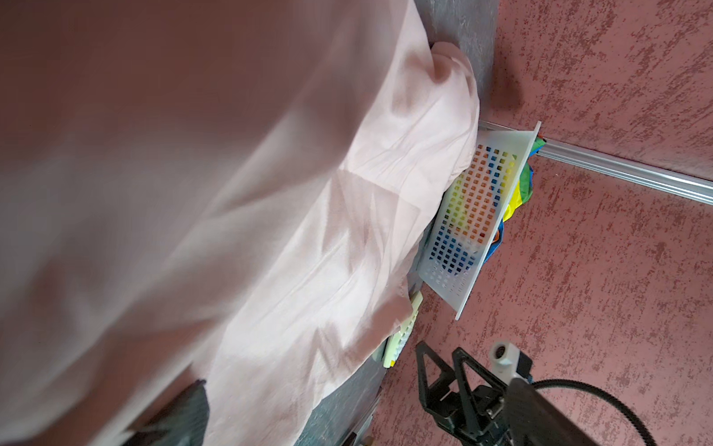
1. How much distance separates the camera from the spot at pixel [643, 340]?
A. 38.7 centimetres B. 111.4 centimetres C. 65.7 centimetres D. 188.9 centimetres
C.
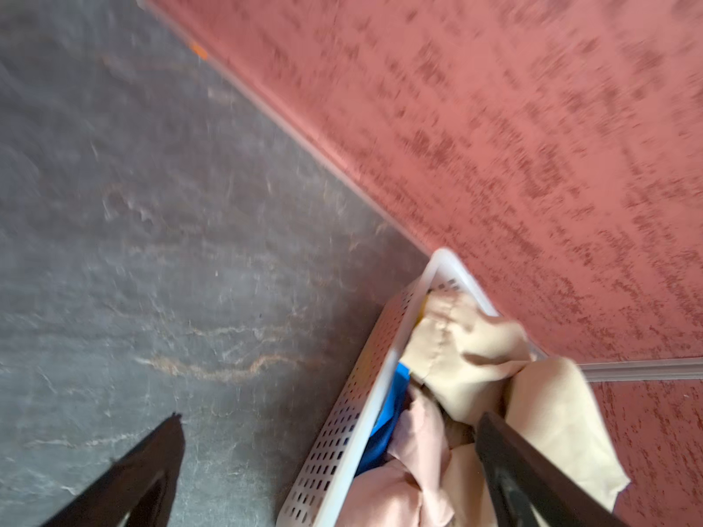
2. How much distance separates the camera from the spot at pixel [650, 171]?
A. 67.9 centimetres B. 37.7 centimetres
B.
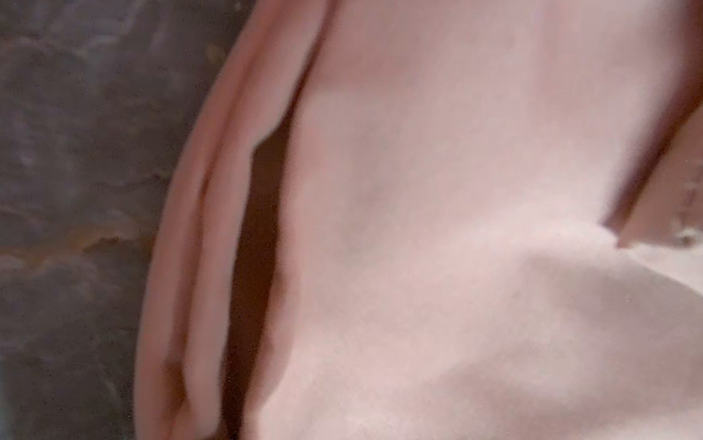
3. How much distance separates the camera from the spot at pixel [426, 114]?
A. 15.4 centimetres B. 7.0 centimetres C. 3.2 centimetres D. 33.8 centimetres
B.
